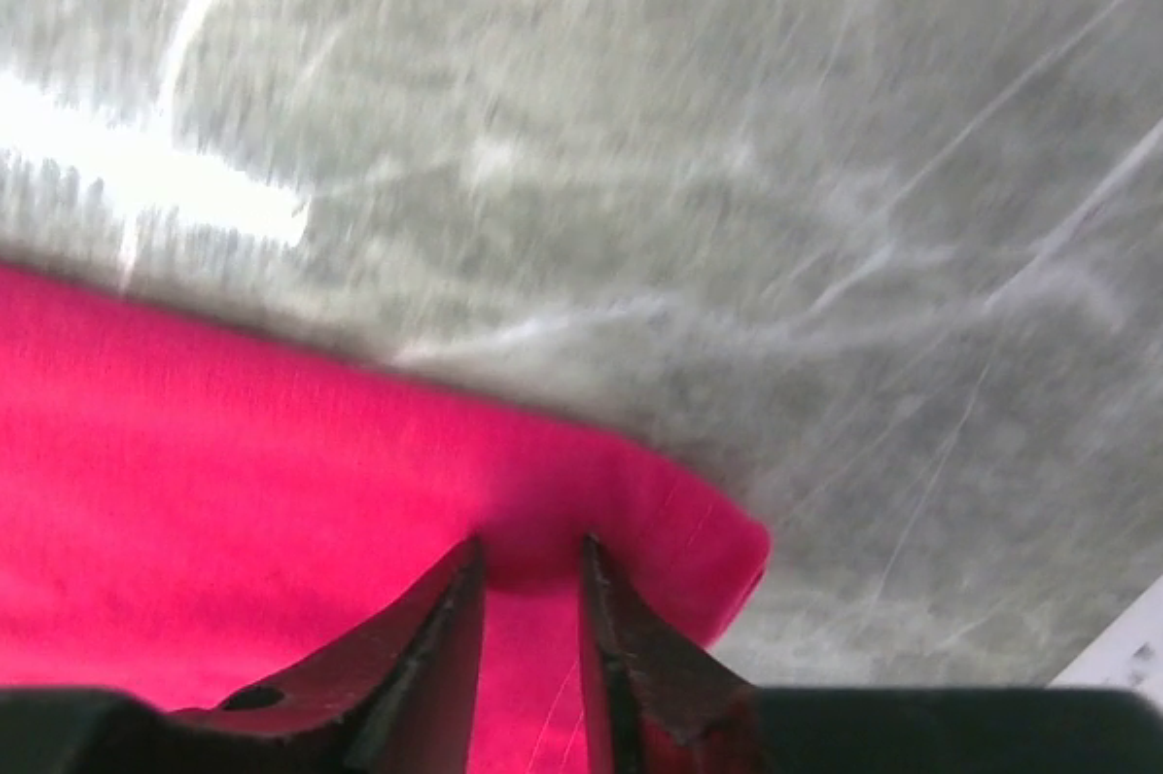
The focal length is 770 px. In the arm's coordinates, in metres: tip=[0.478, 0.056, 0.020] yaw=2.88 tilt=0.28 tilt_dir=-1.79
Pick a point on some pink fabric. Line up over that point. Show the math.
Pink fabric: at (166, 504)
Where the gripper would land: (529, 557)
Gap right in the image ≈ -0.066 m
Gap up in the image ≈ 0.015 m
Image right, in the arm's axes = (cos(yaw), sin(yaw)) = (cos(2.88), sin(2.88)) = (-0.966, 0.259)
Image up, in the arm's axes = (-sin(yaw), cos(yaw)) = (-0.259, -0.966)
Move = gap right × image right + gap up × image up = -0.066 × (-0.966, 0.259) + 0.015 × (-0.259, -0.966) = (0.060, -0.032) m
New position = tip + move = (0.478, 0.056) + (0.060, -0.032) = (0.538, 0.024) m
Distance to move = √(0.060² + (-0.032)²) = 0.068 m
Already lined up (within 0.02 m)? 0.068 ≥ 0.02, so no
